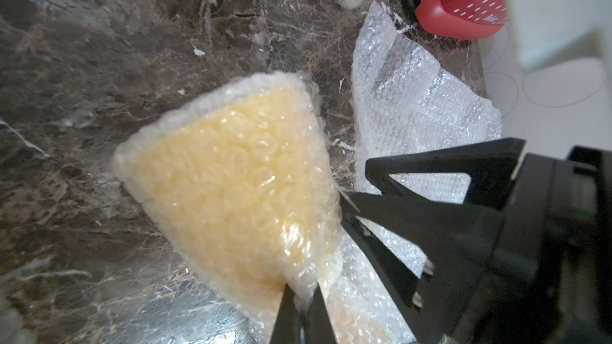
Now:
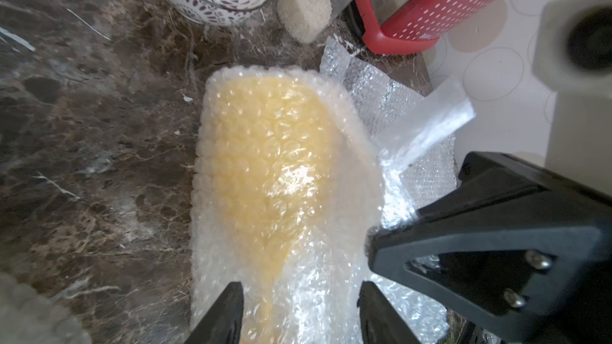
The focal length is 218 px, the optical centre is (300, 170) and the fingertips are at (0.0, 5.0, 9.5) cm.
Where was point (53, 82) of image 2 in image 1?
[28, 4]
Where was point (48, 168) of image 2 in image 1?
[10, 113]
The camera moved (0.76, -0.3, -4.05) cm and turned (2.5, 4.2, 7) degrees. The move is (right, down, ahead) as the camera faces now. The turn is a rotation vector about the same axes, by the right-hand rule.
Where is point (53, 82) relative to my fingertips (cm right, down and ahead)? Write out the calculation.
Same point in image 1: (28, 4)
Lens distortion: small
Corrected for the turn = (28, 4) rotated by (-2.5, -4.2, -7) degrees = (-27, 40)
Parallax in x = -27 − 53 = -80 px
Pixels from centre = -27 − 300 = -327 px
Depth = (focal length × move right − pixels from centre × move ahead) ÷ parallax = (218 × 0.76 − (-327) × (-4.05)) ÷ (-80) = (165.68 − 1324.35) ÷ (-80) = -1158.67 ÷ (-80) = 14.5 cm
Right of the camera ≈ -16.5 cm
Down from the camera ≈ -5.5 cm
From the fingertips = (right, down, depth) − fingertips = (-16.5, -5.5, 14.5) − (0.0, 5.0, 9.5) = (-16.5, -10.5, 5.0) cm
Between the fingers? no
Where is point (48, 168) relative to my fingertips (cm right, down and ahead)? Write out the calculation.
Same point in image 1: (10, 113)
Lens distortion: small
Corrected for the turn = (10, 113) rotated by (-2.5, -4.2, -7) degrees = (-42, 158)
Parallax in x = -42 − 48 = -90 px
Pixels from centre = -42 − 300 = -342 px
Depth = (focal length × move right − pixels from centre × move ahead) ÷ parallax = (218 × 0.76 − (-342) × (-4.05)) ÷ (-90) = (165.68 − 1385.1) ÷ (-90) = -1219.42 ÷ (-90) = 13.5 cm
Right of the camera = (x − centre x) × depth ÷ focal length = (48 − 300) × 13.5 ÷ 218 = -15.6 cm
Down from the camera = (y − centre y) × depth ÷ focal length = (168 − 170) × 13.5 ÷ 218 = -0.1 cm
From the fingertips = (right, down, depth) − fingertips = (-15.6, -0.1, 13.5) − (0.0, 5.0, 9.5) = (-15.6, -5.1, 4.0) cm
Between the fingers? no
